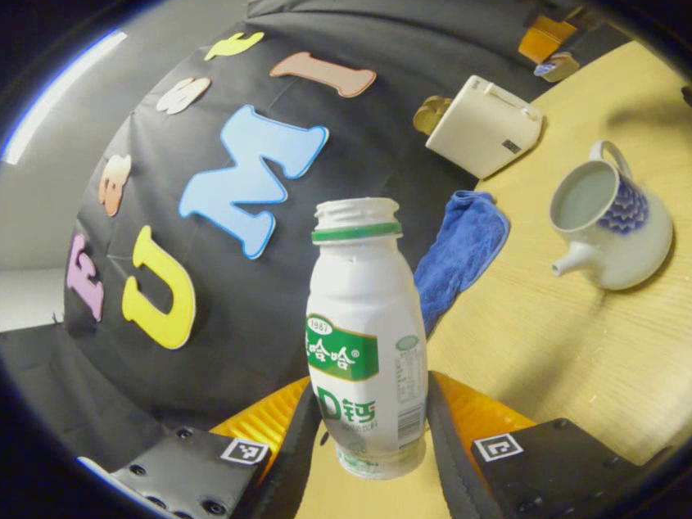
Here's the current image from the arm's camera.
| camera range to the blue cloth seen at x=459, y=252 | 0.417 metres |
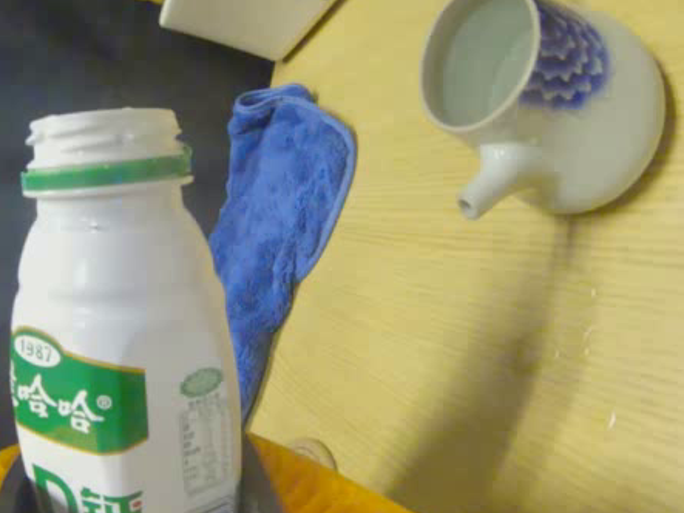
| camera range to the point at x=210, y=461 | 0.109 metres |
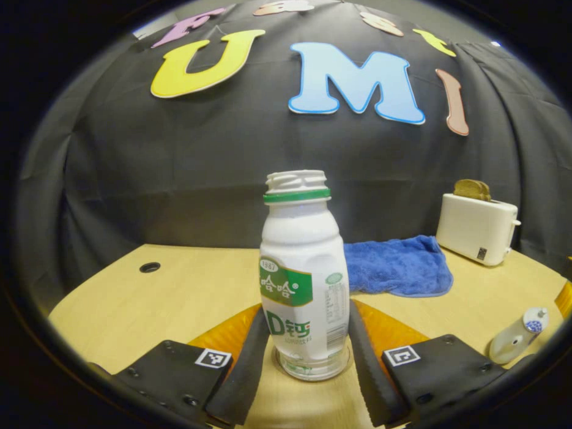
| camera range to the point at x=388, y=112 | 0.385 metres |
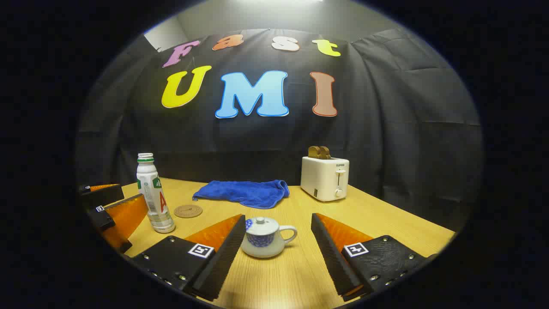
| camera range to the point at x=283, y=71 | 0.634 metres |
